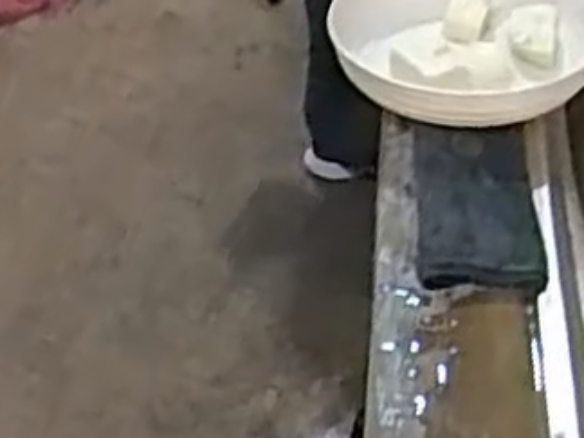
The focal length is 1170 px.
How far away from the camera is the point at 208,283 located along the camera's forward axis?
6.388 feet

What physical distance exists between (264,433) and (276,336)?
24.6cm

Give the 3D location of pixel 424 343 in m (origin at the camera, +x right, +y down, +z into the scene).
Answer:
(0.074, 0.069, 0.646)

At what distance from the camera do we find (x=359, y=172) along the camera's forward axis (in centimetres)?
208.8

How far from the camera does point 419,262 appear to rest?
2.264 feet

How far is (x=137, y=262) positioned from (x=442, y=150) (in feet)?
4.425

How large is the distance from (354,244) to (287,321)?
6.94 inches

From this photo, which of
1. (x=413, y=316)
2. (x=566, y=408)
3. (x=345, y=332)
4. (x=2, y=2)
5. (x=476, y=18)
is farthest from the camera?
(x=2, y=2)

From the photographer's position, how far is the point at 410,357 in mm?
640

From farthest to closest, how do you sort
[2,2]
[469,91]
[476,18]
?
1. [2,2]
2. [476,18]
3. [469,91]

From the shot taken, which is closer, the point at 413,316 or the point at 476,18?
the point at 413,316

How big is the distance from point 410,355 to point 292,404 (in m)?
1.060

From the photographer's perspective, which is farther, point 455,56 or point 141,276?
point 141,276

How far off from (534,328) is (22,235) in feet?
5.371

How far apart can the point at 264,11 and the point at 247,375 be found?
0.928 m

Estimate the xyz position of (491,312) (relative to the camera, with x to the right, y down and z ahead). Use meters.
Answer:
(0.112, 0.053, 0.655)

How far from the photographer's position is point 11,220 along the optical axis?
2.171 m

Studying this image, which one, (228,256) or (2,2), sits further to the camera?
(2,2)

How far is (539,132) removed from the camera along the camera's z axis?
735mm

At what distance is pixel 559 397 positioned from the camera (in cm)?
60.2

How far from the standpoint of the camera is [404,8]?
87.7cm

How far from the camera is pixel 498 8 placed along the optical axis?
34.12 inches

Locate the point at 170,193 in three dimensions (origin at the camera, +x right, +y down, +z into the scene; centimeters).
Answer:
(-22.0, -4.6, 213.6)
